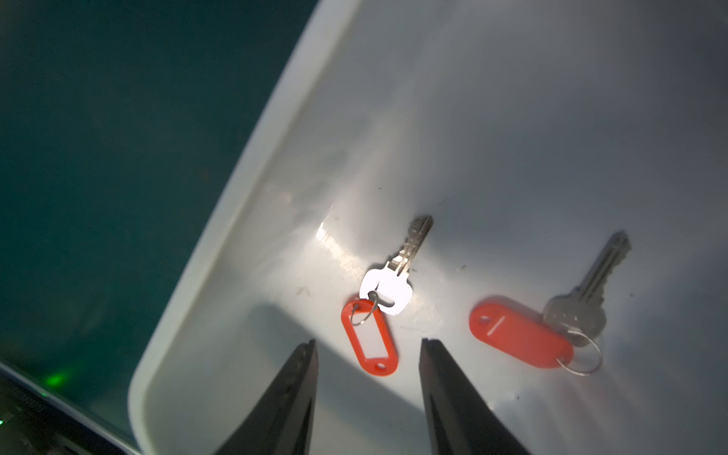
Which way in the image should the red-tagged key at [501, 327] be dragged so it ends up nearer the silver key at [385, 280], right or left?
Answer:
left
From the camera's perspective, if the gripper moves sideways to knock the red-tagged key at [501, 327] aside, is the gripper side farthest from the red-tagged key at [501, 327] its left or right?
Answer:
left
